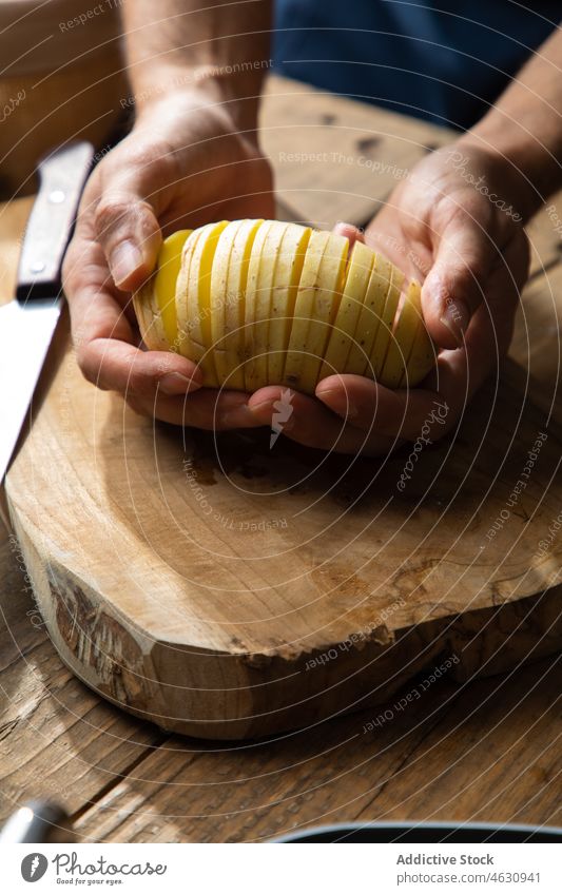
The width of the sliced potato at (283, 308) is 61 mm.
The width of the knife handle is 20 mm.
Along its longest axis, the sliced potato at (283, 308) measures 110 mm.
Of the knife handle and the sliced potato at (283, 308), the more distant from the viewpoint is the knife handle.
